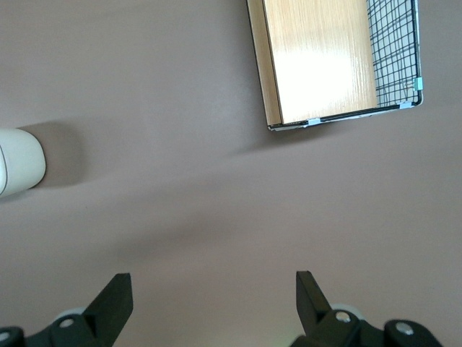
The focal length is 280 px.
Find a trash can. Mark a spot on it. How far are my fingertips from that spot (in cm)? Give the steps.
Where the fingertips would meet: pixel (216, 269), depth ~ 15.5 cm
Trash can: pixel (21, 160), depth ~ 50.1 cm
Forward = object depth - fingertip depth = 50.1 - 15.5 = 34.6 cm
Right of the fingertips ~ -37.7 cm
Down from the fingertips ~ -7.9 cm
Straight-line distance = sqrt(forward**2 + right**2 + down**2) = sqrt(34.6**2 + (-37.7)**2 + (-7.9)**2) = 51.8 cm
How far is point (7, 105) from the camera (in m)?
0.57
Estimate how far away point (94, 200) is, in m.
0.60
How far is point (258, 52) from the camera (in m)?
0.56
